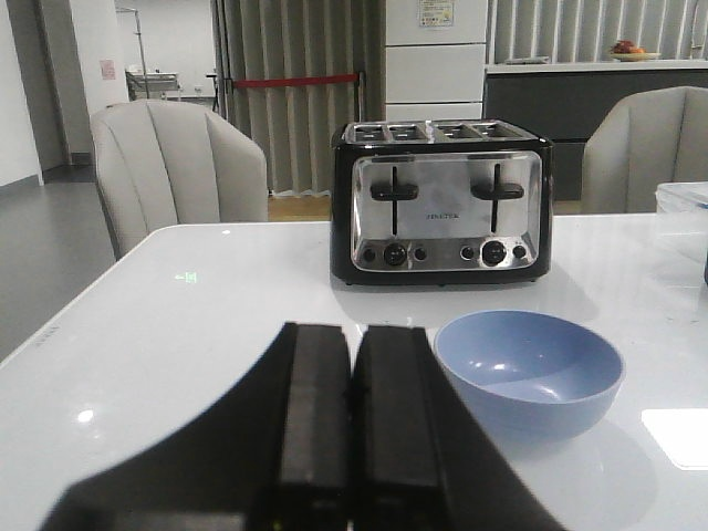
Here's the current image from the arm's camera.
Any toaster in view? yes
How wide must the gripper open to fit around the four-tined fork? I can't answer that: there isn't a four-tined fork in the photo.
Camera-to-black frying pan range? I don't see any black frying pan in this image.
